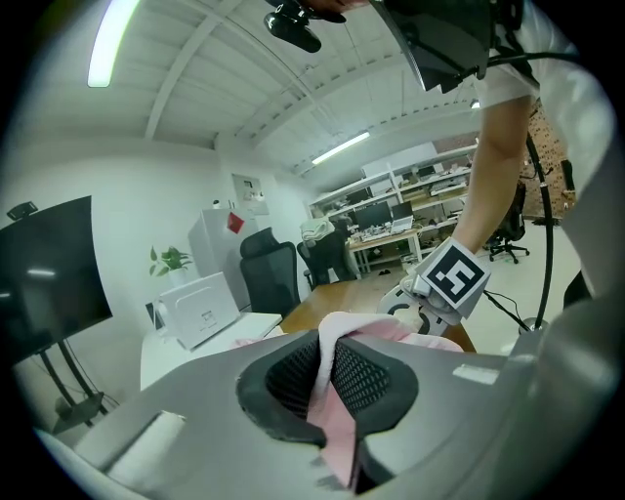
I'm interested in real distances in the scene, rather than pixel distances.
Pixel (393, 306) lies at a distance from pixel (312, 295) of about twenty-four inches.
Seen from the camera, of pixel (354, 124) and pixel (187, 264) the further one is pixel (354, 124).
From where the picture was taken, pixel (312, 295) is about thirty-one inches away.
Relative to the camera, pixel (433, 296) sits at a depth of six inches.
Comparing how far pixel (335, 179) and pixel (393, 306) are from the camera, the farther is pixel (335, 179).
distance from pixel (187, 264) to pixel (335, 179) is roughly one hundred fifty-three inches
